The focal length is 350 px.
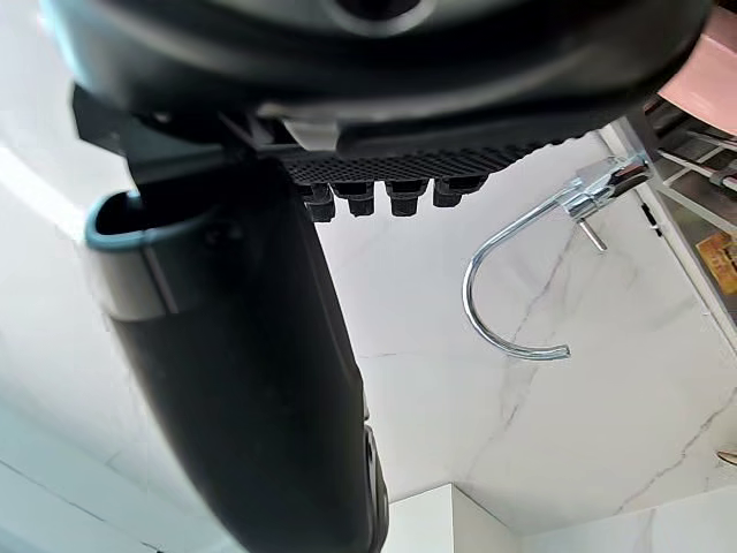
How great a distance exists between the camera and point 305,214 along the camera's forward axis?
6.4 centimetres

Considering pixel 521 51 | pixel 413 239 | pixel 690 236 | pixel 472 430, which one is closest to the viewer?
pixel 521 51

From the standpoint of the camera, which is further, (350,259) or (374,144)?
(350,259)

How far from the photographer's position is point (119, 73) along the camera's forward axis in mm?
45

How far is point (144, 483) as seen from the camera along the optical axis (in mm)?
969

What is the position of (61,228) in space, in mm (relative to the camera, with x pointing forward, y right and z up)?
(643, -575, 100)

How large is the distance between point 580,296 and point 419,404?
427 millimetres

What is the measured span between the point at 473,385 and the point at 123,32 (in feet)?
2.651

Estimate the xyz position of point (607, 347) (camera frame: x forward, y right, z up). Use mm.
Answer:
(661, 444, -122)

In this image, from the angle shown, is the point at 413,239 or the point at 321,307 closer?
the point at 321,307

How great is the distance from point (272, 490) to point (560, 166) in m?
0.605

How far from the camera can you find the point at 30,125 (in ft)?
1.825

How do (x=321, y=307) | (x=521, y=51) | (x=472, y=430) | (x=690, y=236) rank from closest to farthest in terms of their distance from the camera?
1. (x=521, y=51)
2. (x=321, y=307)
3. (x=690, y=236)
4. (x=472, y=430)

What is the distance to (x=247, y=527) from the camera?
0.063 m

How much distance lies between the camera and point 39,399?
2.906ft

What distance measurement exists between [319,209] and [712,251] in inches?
22.95

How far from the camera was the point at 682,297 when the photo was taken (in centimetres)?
58.8

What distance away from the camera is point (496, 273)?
63.9cm

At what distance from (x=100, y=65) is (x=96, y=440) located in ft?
3.939

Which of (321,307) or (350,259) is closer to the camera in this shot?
(321,307)

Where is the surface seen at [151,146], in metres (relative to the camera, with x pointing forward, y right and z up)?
(0.050, -0.031, 0.019)

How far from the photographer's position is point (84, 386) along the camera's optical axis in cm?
83.2
